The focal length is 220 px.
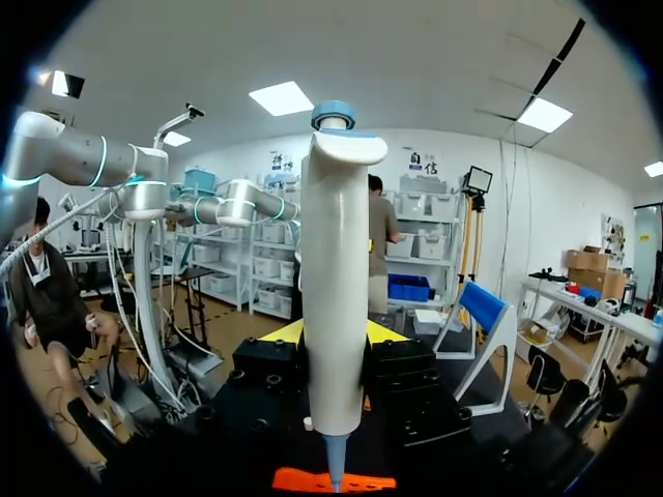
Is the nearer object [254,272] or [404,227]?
[404,227]

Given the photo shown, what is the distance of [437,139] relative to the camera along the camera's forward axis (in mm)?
2422

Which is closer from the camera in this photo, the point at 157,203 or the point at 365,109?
the point at 157,203

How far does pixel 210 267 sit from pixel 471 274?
3.377m

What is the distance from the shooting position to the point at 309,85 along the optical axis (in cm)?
184.0

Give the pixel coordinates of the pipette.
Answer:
(334, 291)

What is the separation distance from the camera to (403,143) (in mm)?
2555

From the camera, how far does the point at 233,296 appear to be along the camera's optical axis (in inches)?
111.73

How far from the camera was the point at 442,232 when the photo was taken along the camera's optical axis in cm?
182.6

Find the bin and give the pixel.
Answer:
(301, 479)

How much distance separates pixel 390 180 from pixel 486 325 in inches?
97.79

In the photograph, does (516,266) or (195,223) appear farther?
(516,266)

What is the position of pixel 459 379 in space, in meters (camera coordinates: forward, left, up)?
(0.450, -0.346, -0.385)

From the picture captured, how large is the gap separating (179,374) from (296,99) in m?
2.729

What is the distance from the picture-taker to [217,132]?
9.347ft

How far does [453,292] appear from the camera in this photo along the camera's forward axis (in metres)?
1.910

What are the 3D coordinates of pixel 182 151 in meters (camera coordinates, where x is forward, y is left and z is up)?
(3.479, 3.215, 1.905)

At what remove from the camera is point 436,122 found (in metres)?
2.238

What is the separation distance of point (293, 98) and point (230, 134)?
1552 mm
